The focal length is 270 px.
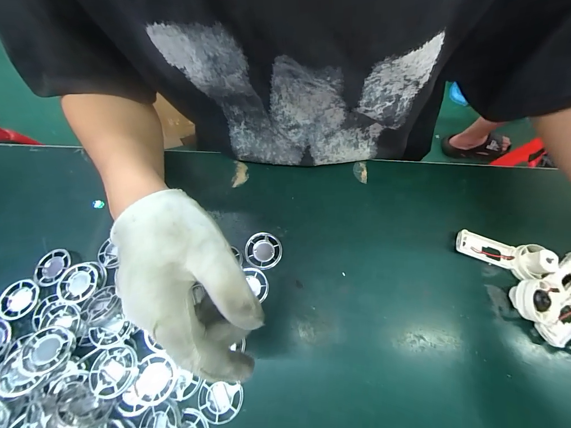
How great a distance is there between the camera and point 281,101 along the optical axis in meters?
0.25

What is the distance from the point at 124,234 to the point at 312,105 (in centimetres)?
20.1

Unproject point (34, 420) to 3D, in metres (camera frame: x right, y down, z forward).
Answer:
(-0.208, 0.171, 0.220)

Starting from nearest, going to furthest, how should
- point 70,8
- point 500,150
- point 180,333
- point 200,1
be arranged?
point 180,333
point 200,1
point 70,8
point 500,150

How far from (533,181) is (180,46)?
0.41 m

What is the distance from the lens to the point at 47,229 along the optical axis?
0.31 m

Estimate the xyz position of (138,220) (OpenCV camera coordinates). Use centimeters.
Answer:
(-9.9, 0.5, 17.9)

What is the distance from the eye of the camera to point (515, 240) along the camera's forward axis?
1.016 feet

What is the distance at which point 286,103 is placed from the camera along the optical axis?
0.25 metres

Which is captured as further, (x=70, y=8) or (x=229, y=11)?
(x=70, y=8)

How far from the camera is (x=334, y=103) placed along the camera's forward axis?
0.868 feet

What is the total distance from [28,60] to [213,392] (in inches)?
14.56

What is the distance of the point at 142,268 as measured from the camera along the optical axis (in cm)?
16.1

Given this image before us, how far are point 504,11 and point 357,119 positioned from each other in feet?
0.44

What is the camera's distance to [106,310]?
0.24m

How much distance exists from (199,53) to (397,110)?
18.2 centimetres

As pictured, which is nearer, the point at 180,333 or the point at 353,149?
the point at 180,333

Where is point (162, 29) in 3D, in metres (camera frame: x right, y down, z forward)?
(-0.091, -0.137, 0.198)

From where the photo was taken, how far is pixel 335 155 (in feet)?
1.01

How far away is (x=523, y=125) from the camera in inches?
42.93

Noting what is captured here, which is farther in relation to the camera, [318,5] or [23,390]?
[23,390]

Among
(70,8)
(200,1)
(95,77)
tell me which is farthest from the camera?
(95,77)

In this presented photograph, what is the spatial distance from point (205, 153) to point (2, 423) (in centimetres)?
30.9
